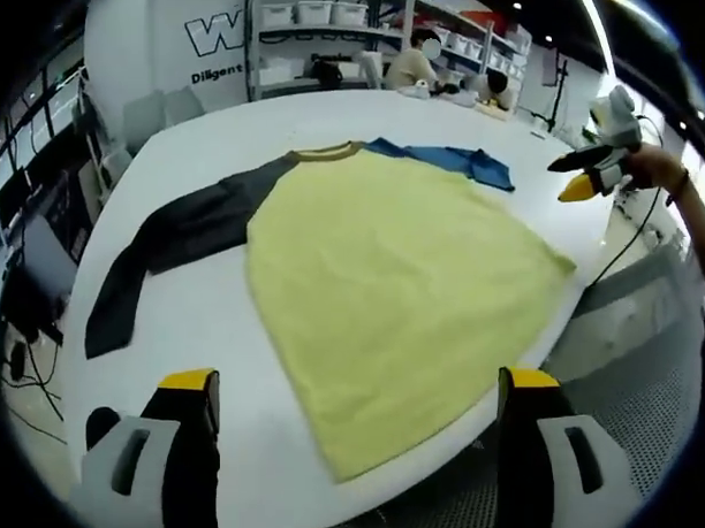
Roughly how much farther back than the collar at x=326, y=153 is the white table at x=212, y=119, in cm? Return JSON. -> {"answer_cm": 26.6}
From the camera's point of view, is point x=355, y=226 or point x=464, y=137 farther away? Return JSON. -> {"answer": "point x=464, y=137"}
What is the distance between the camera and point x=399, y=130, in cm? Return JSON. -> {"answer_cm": 52.9}
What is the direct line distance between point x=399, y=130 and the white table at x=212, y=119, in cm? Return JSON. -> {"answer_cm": 66.3}
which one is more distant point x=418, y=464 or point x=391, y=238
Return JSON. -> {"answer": "point x=391, y=238"}
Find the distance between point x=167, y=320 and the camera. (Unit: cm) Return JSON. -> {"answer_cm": 18.0}
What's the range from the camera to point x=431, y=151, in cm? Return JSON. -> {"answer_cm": 44.7}
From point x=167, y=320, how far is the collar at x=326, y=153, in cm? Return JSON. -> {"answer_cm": 35.2}
